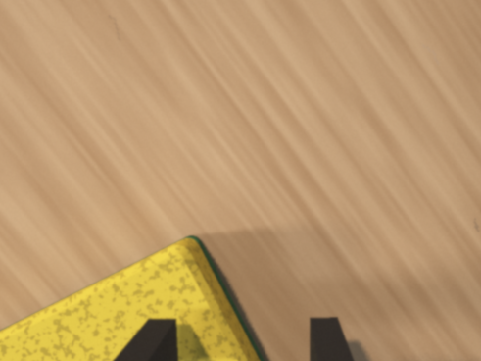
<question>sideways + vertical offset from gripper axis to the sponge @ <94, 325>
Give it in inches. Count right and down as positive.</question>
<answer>-1.6, -0.1</answer>
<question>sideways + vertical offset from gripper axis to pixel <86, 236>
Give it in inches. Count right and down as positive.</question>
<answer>-2.1, -0.9</answer>
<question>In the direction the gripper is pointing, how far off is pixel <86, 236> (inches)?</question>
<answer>1.2</answer>
